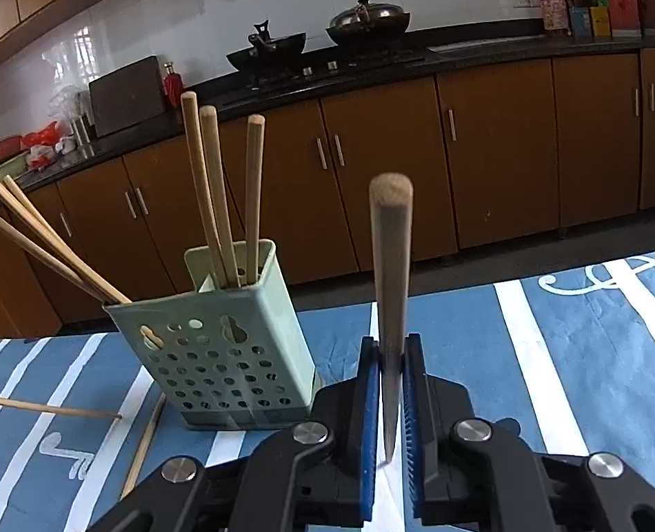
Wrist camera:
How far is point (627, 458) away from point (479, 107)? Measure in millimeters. 1273 millimeters.
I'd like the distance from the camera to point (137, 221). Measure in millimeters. 1537 millimeters.
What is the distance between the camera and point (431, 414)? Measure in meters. 0.087 meters.
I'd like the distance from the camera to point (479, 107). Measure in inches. 49.8 inches.
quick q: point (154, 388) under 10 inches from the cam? Nope.
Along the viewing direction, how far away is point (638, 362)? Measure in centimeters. 27.9 centimeters.
